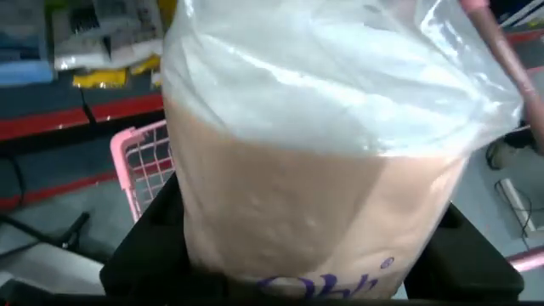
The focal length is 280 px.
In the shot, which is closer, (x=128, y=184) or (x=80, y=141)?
(x=128, y=184)

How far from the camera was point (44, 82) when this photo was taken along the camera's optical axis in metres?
0.590

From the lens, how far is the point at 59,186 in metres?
0.928

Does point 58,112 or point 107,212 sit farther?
point 107,212

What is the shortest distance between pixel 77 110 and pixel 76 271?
52.4cm

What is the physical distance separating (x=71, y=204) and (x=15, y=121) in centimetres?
52.6

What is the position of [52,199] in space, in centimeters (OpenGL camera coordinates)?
(-76.6, -16.2, -98.1)

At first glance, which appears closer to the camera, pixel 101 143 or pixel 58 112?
pixel 58 112

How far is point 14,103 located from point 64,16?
8.16 inches

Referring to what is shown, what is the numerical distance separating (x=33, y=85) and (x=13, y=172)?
19.47 inches

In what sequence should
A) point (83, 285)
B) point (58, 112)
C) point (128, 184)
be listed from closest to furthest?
point (128, 184) → point (58, 112) → point (83, 285)

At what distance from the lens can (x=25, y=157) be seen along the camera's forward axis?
90.7 cm

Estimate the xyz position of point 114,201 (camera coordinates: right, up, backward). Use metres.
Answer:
(-0.578, -0.177, -1.037)

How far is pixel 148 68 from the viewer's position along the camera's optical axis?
0.642m

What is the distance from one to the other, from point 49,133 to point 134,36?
0.284 meters

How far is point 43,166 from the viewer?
0.919m

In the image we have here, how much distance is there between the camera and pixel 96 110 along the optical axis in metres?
0.620

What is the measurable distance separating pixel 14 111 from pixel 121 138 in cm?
37.6

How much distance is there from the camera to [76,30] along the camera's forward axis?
0.570m

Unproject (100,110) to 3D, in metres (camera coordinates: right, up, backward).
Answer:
(-0.378, 0.097, -0.623)

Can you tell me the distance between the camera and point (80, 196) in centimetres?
101.1

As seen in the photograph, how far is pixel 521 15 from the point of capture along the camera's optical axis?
117.1cm

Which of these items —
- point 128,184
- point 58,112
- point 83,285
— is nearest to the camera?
point 128,184
